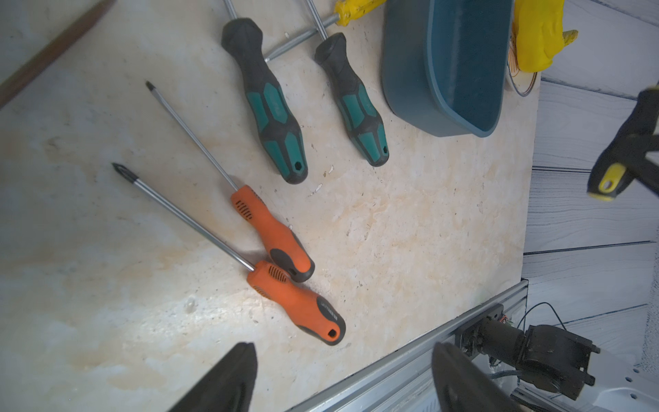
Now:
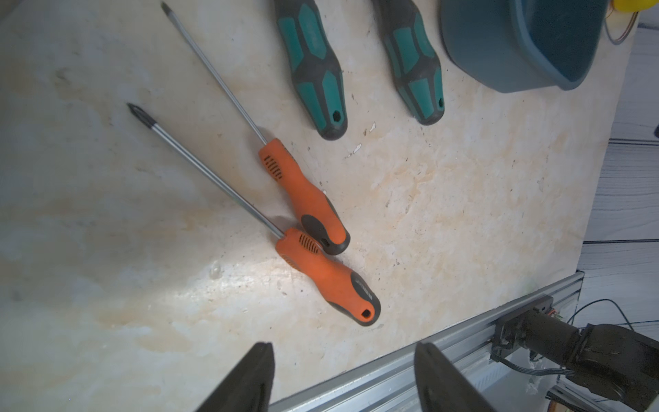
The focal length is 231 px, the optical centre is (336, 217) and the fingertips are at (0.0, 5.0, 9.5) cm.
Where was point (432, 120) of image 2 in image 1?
[380, 163]
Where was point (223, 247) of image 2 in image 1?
[198, 282]
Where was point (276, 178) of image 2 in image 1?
[246, 218]
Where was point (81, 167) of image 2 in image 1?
[65, 219]
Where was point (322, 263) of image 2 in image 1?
[291, 291]
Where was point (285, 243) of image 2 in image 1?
[256, 275]
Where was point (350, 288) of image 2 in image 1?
[317, 312]
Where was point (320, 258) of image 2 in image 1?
[288, 286]
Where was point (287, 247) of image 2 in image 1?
[257, 278]
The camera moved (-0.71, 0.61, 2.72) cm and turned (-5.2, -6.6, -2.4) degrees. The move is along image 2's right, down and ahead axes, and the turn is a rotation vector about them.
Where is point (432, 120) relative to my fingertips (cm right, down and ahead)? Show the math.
In image 1: (380, 163)
Lens distortion: small, but non-square pixels can throw off triangulation
Estimated depth ≈ 18.5 cm
Right of the camera ≈ 7.7 cm
Down from the camera ≈ -7.3 cm
From the fingertips = (right, down, depth) - fingertips = (7.7, -7.3, 18.5) - (0.0, 5.0, 9.5) = (7.7, -12.3, 9.0) cm
Is that point where the fingertips would close? no
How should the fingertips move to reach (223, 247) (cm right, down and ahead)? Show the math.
In image 1: (198, 282)
Lens distortion: small
With the camera's turn undone = (198, 282) rotated by (5.2, 6.6, 2.4) degrees = (232, 252)
Parallax in x = 232 - 223 = 9 px, too small to triangulate
Estimated depth ≈ 14.5 cm
Right of the camera = (x - centre x) · depth / focal length = (223 - 336) · 14.5 / 231 = -7.1 cm
Down from the camera = (y - centre y) · depth / focal length = (247 - 217) · 14.5 / 231 = 1.9 cm
From the fingertips = (right, down, depth) - fingertips = (-7.1, 1.9, 14.5) - (0.0, 5.0, 9.5) = (-7.1, -3.1, 5.0) cm
Is that point where the fingertips would close? no
